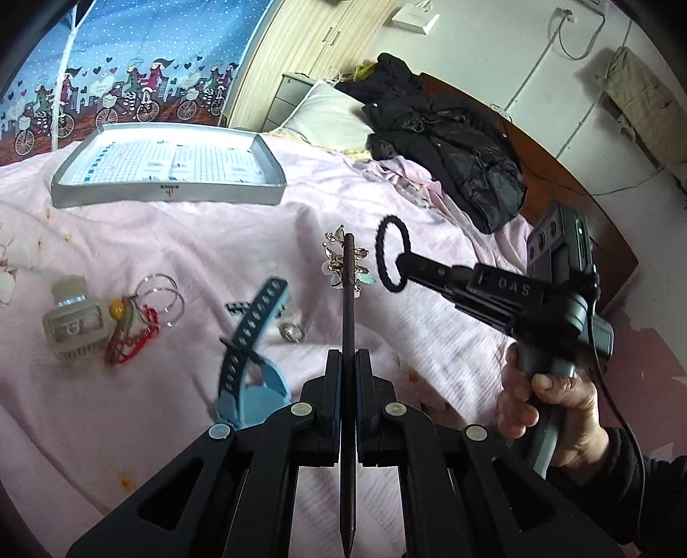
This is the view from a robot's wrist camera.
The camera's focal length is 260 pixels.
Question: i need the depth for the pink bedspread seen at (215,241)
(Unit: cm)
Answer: Estimated at 26.5 cm.

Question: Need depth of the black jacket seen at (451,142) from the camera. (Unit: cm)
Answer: Its depth is about 74.0 cm.

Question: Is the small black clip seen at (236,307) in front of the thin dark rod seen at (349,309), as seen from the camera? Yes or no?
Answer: No.

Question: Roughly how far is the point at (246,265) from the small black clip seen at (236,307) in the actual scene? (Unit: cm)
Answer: Close to 5.8 cm.

